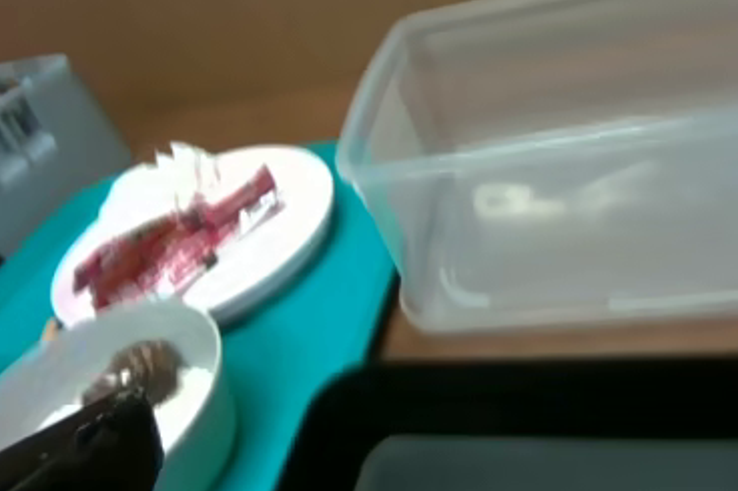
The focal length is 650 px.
left shift needed to align gripper with the bowl located at (x=41, y=385)?
Answer:
Yes.
left shift needed to align gripper with the white plate located at (x=263, y=257)?
Answer:
Yes.
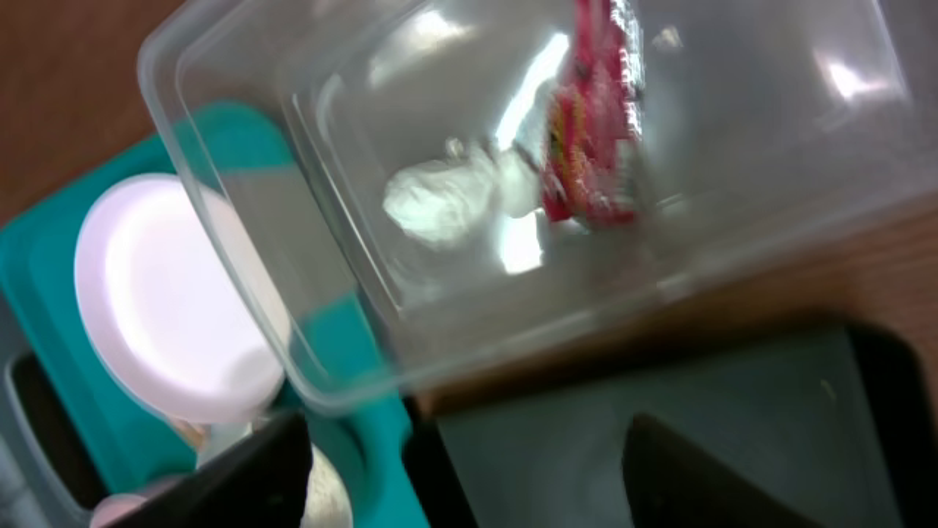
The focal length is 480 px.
left shift needed to align gripper with the red wrapper located at (x=588, y=178)?
Answer:
No.
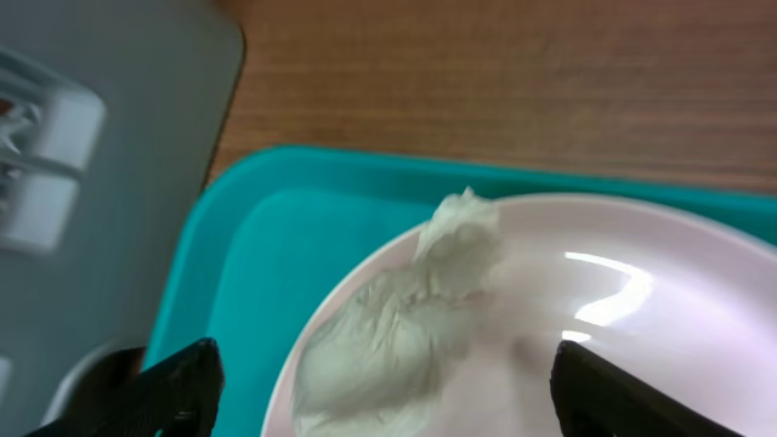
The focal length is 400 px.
left shift needed to align gripper with the white plate located at (x=633, y=278)?
Answer:
No.
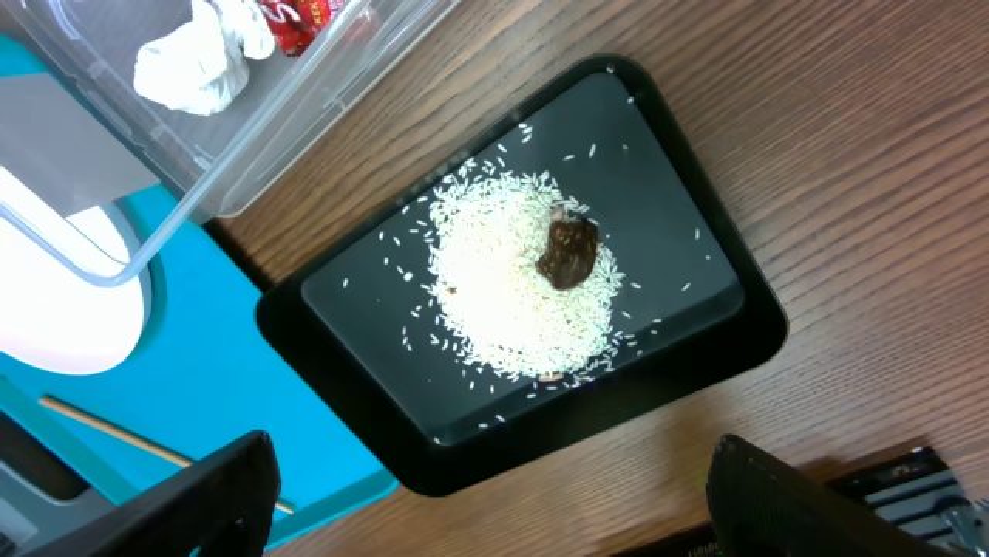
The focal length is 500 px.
left shift needed to align gripper with the rice located at (x=530, y=330)?
Answer:
No.
